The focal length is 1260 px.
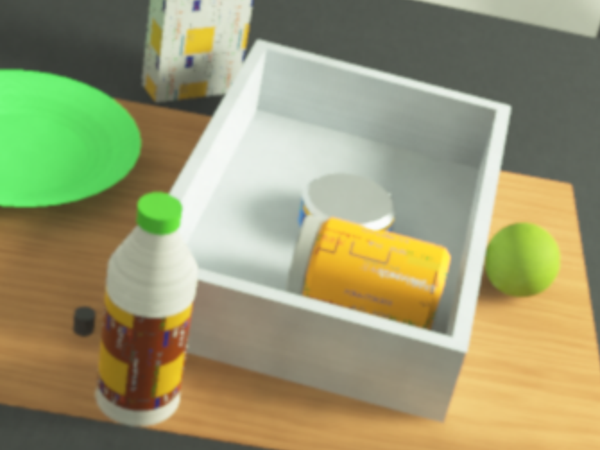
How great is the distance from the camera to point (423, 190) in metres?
1.225

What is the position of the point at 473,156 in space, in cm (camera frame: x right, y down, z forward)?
(17.5, -6.9, 126.6)

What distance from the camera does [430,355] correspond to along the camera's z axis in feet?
3.096

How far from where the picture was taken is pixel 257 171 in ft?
3.954

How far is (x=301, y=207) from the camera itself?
1.132m

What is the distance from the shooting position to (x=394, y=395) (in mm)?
974

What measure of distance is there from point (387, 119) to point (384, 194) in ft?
0.465

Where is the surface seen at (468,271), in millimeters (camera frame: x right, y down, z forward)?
(136, 37, 1013)

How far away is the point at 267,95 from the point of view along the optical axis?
1.281 m

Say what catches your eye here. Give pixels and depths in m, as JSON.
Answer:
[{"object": "ball", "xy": [522, 259], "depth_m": 1.076}, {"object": "plate", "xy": [15, 138], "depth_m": 1.181}, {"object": "box", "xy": [199, 9], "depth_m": 1.235}]

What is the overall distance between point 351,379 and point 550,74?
0.631 metres

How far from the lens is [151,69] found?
1.274 meters

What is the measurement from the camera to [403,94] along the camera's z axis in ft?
4.082
